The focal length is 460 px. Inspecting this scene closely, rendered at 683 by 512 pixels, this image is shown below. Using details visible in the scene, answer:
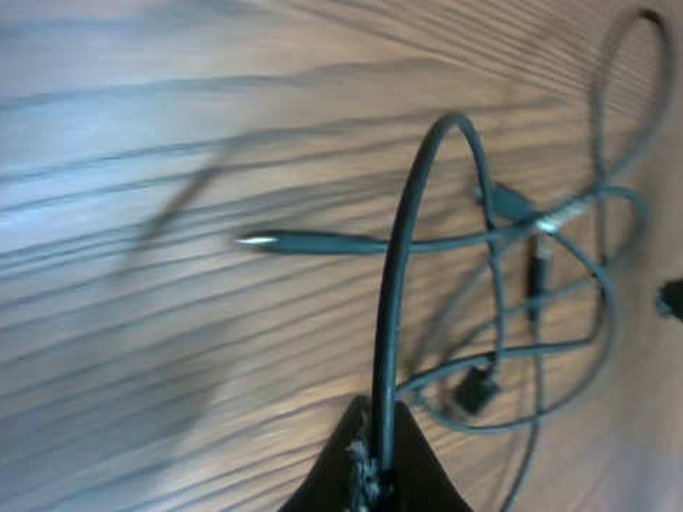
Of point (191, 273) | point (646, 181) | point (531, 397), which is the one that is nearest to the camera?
point (191, 273)

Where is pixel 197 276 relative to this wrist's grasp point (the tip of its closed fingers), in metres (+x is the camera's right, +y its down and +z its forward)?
(-0.047, -0.028, 0.035)

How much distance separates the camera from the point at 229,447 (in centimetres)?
14.3

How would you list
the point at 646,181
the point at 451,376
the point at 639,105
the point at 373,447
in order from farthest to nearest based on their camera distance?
the point at 646,181
the point at 639,105
the point at 451,376
the point at 373,447

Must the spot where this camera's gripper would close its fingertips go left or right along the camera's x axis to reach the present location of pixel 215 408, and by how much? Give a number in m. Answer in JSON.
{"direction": "left", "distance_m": 0.044}

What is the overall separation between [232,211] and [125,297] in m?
0.04

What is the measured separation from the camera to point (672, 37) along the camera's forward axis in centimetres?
35.0

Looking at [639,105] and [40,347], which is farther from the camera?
[639,105]

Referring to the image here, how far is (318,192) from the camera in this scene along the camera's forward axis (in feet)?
0.50

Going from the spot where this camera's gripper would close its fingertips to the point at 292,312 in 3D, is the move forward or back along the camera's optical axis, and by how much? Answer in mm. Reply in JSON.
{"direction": "forward", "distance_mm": 56}

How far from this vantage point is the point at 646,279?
37.9 cm

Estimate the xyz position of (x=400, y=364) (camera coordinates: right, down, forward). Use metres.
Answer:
(0.024, 0.044, 0.188)

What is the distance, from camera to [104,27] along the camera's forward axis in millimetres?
110

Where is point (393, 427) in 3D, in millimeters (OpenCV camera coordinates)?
(9, 28, 76)

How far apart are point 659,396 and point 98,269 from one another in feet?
1.75

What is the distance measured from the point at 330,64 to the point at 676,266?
0.45m

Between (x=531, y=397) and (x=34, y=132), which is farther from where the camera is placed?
(x=531, y=397)

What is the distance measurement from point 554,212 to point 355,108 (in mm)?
156

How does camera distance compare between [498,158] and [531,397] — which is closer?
[498,158]

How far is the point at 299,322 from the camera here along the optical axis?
153 millimetres

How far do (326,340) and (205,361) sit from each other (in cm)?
4.3

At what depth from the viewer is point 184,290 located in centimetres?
12.8

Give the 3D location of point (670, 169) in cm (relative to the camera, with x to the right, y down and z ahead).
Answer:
(29.6, -7.8, 38.7)

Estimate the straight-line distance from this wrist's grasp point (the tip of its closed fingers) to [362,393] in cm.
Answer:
8.2

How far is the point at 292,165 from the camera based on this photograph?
14.5cm

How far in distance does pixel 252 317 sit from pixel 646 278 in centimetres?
37.6

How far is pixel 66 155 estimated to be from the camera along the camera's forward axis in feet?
0.35
